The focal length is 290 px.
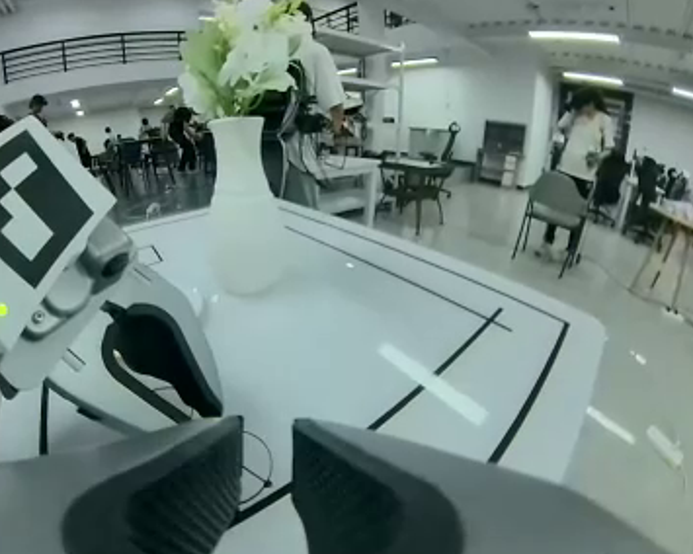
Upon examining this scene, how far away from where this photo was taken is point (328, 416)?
21.1cm

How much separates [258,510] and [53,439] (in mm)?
170

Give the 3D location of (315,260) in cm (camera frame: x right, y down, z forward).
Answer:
(-4.7, -2.5, 44.5)

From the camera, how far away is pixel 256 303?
1.098 feet

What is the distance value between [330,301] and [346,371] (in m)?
0.111

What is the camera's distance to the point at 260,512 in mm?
142

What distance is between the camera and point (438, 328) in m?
0.318

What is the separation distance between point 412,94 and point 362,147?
12.014ft

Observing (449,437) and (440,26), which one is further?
(440,26)

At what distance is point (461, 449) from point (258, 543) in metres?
0.145

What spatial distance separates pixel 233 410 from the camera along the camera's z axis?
0.203 metres

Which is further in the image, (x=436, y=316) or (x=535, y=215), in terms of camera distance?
(x=535, y=215)

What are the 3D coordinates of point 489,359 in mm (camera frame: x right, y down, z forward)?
(138, 78, 276)

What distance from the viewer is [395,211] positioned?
373.6 cm

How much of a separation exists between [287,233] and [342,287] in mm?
224

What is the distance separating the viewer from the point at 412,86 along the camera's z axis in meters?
5.514

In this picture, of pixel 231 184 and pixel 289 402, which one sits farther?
pixel 231 184

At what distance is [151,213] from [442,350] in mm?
2955

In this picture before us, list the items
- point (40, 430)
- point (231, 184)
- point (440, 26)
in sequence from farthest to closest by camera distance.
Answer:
point (440, 26) > point (231, 184) > point (40, 430)

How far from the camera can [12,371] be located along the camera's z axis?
71 mm

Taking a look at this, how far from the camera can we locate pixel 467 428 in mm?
209

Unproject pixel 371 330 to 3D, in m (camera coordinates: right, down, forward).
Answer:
(0.027, 0.055, 0.307)

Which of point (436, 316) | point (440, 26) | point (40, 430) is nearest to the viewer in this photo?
point (40, 430)
